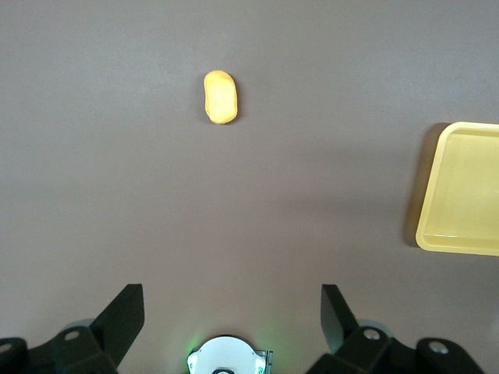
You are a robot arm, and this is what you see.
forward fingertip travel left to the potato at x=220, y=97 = 14.8 in
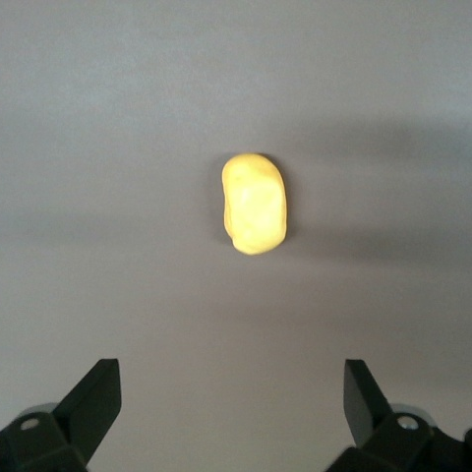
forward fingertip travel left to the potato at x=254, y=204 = 6.5 in
